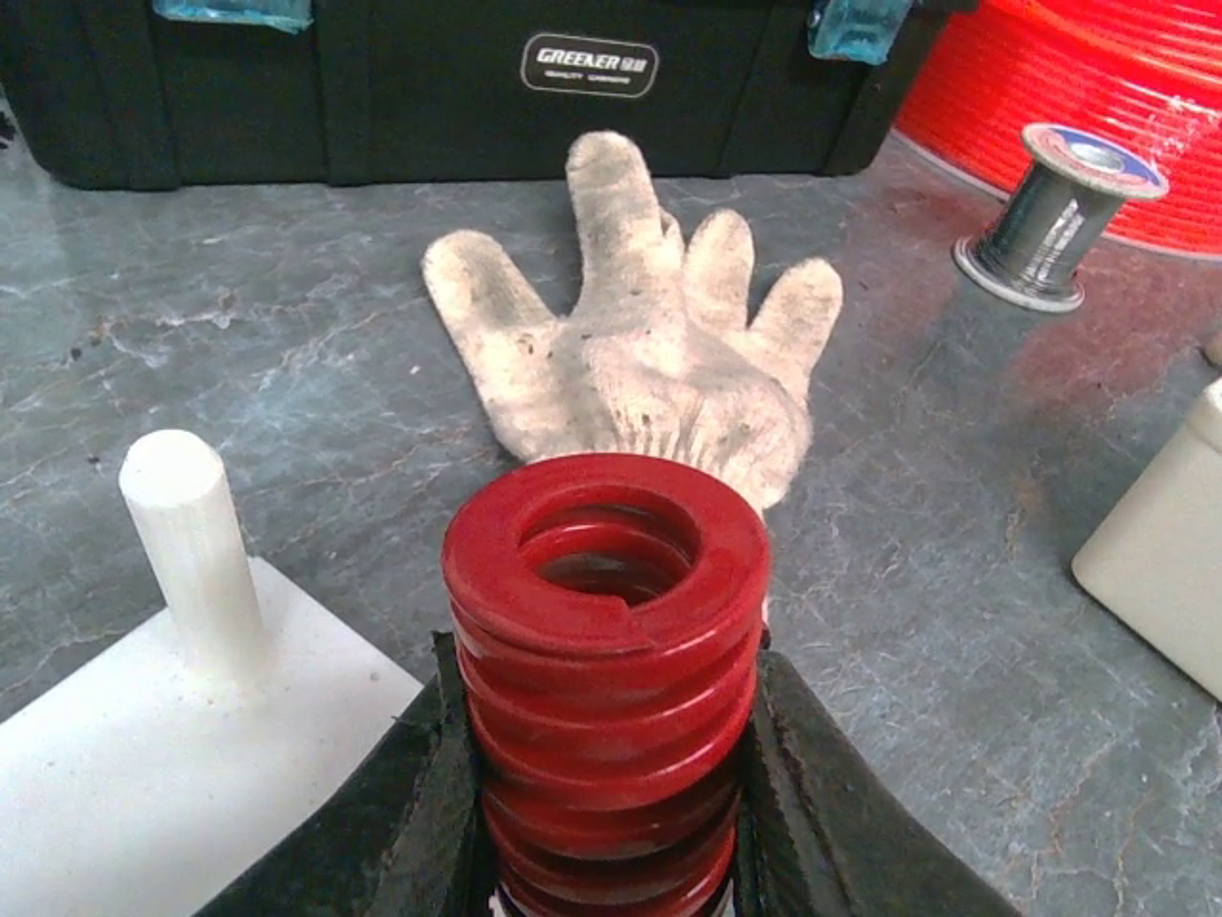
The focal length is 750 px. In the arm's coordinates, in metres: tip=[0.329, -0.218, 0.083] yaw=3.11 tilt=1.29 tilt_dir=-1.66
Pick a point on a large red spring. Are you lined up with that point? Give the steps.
Large red spring: pixel (608, 574)
Where the gripper would land, going straight down: (627, 728)
Error right in the image ~ -0.005 m
Error up in the image ~ 0.012 m
Image right, in the arm's axes = (cos(yaw), sin(yaw)) = (cos(3.11), sin(3.11)) = (-1.000, 0.032)
Image up, in the arm's axes = (-sin(yaw), cos(yaw)) = (-0.032, -1.000)
Move = error right * image right + error up * image up = -0.005 * (-1.000, 0.032) + 0.012 * (-0.032, -1.000) = (0.005, -0.012) m
Target = tip + move = (0.329, -0.218) + (0.005, -0.012) = (0.334, -0.230) m
Length of the move = sqrt(0.005**2 + (-0.012)**2) = 0.013 m
Lined up (within 0.02 m)? 0.013 < 0.02, so yes
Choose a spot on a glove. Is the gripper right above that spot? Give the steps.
Glove: pixel (655, 367)
Where the gripper would land, going straight down: (627, 728)
Error right in the image ~ 0.014 m
Error up in the image ~ 0.136 m
Image right, in the arm's axes = (cos(yaw), sin(yaw)) = (cos(3.11), sin(3.11)) = (-1.000, 0.032)
Image up, in the arm's axes = (-sin(yaw), cos(yaw)) = (-0.032, -1.000)
Move = error right * image right + error up * image up = 0.014 * (-1.000, 0.032) + 0.136 * (-0.032, -1.000) = (-0.018, -0.136) m
Target = tip + move = (0.329, -0.218) + (-0.018, -0.136) = (0.311, -0.354) m
Length of the move = sqrt((-0.018)**2 + (-0.136)**2) = 0.137 m
Lined up (within 0.02 m)? 0.137 >= 0.02, so no
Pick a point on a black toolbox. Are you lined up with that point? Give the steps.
Black toolbox: pixel (396, 90)
Where the gripper would land, going straight down: (627, 728)
Error right in the image ~ -0.091 m
Error up in the image ~ 0.267 m
Image right, in the arm's axes = (cos(yaw), sin(yaw)) = (cos(3.11), sin(3.11)) = (-1.000, 0.032)
Image up, in the arm's axes = (-sin(yaw), cos(yaw)) = (-0.032, -1.000)
Move = error right * image right + error up * image up = -0.091 * (-1.000, 0.032) + 0.267 * (-0.032, -1.000) = (0.082, -0.270) m
Target = tip + move = (0.329, -0.218) + (0.082, -0.270) = (0.411, -0.488) m
Length of the move = sqrt(0.082**2 + (-0.270)**2) = 0.282 m
Lined up (within 0.02 m)? 0.282 >= 0.02, so no
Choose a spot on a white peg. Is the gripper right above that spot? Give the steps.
White peg: pixel (172, 476)
Where the gripper would land, going straight down: (627, 728)
Error right in the image ~ -0.076 m
Error up in the image ~ 0.042 m
Image right, in the arm's axes = (cos(yaw), sin(yaw)) = (cos(3.11), sin(3.11)) = (-1.000, 0.032)
Image up, in the arm's axes = (-sin(yaw), cos(yaw)) = (-0.032, -1.000)
Move = error right * image right + error up * image up = -0.076 * (-1.000, 0.032) + 0.042 * (-0.032, -1.000) = (0.075, -0.044) m
Target = tip + move = (0.329, -0.218) + (0.075, -0.044) = (0.404, -0.262) m
Length of the move = sqrt(0.075**2 + (-0.044)**2) = 0.087 m
Lined up (within 0.02 m)? 0.087 >= 0.02, so no
